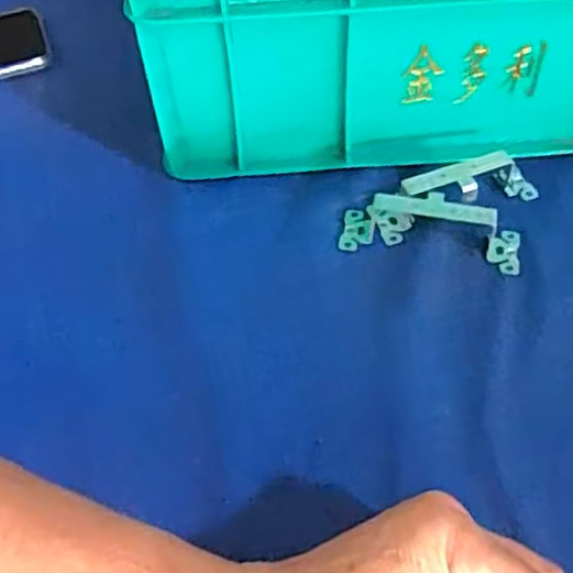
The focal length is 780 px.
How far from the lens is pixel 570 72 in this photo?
45.1 cm

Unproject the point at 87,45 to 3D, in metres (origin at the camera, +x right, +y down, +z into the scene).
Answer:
(-0.152, -0.186, 0.588)

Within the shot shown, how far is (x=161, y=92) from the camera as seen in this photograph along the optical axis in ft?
1.470

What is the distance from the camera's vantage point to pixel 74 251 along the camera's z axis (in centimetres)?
50.7

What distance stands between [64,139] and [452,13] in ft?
0.923

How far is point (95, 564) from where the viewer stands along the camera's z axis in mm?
304

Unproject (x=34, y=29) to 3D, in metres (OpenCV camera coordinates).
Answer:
(-0.199, -0.205, 0.608)

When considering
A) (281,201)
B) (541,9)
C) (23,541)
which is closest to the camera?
(23,541)

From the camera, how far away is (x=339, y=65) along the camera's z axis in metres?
0.441

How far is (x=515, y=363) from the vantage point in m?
0.418

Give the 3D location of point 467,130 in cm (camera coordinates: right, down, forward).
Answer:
(11.6, -10.0, 48.5)

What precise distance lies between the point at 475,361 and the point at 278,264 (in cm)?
12.9

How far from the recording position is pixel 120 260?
0.496 metres

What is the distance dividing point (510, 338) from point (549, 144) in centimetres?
14.4

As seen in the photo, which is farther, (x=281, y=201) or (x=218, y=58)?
(x=281, y=201)

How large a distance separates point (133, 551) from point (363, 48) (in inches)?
11.13

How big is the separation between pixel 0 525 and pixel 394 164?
313 millimetres

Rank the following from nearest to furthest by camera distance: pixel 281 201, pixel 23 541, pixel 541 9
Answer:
pixel 23 541, pixel 541 9, pixel 281 201

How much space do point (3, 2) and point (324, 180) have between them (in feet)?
1.099

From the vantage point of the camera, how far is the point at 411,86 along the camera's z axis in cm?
45.7

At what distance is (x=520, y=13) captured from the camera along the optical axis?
415 millimetres

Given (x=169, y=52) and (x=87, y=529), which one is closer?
(x=87, y=529)

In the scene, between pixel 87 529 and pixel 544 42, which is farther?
pixel 544 42
